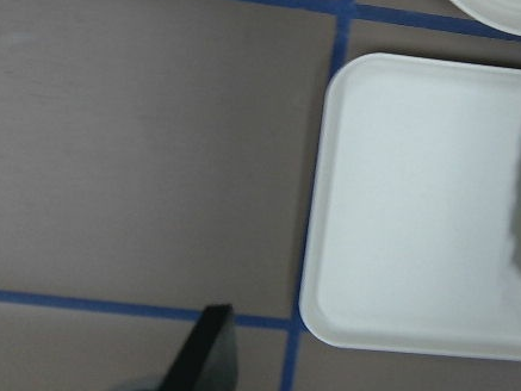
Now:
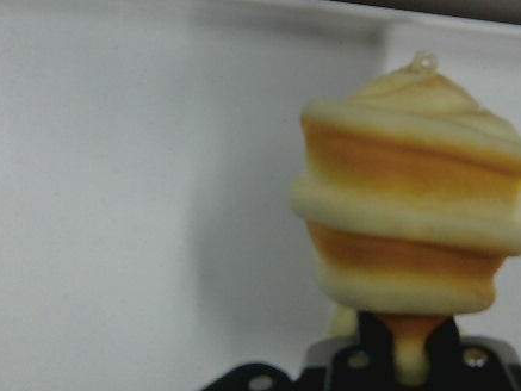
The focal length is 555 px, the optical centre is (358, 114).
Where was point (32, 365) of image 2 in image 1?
[359, 268]
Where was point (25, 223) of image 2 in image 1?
[370, 186]
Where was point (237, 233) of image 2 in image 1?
[482, 188]
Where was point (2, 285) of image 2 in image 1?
[351, 222]
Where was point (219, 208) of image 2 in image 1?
[474, 175]
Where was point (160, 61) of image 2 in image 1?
[454, 100]
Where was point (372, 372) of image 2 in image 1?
on the gripper
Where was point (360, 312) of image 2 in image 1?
on the gripper
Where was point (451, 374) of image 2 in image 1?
on the gripper
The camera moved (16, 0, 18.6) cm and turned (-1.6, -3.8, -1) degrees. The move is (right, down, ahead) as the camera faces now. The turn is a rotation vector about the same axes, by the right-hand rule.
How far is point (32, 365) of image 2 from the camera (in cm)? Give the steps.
In image 1: (359, 268)
Lens distortion: small
Corrected for the turn = (359, 268) rotated by (1.6, 3.8, 1) degrees = (393, 252)
Disparity in x = 393 − 32 = 361 px
Pixels from centre = 393 − 358 = 35 px
Depth = (focal length × move right − pixels from centre × move ahead) / disparity = (555 × 16 − 35 × 18.6) / 361 = (8880 − 651) / 361 = 8229 / 361 = 22.8 cm
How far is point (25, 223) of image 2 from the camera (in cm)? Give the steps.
In image 1: (370, 186)
Lens distortion: small
Corrected for the turn = (370, 186) rotated by (1.6, 3.8, 1) degrees = (406, 171)
Disparity in x = 406 − 25 = 381 px
Pixels from centre = 406 − 358 = 48 px
Depth = (focal length × move right − pixels from centre × move ahead) / disparity = (555 × 16 − 48 × 18.6) / 381 = (8880 − 892.8) / 381 = 7987.2 / 381 = 21.0 cm
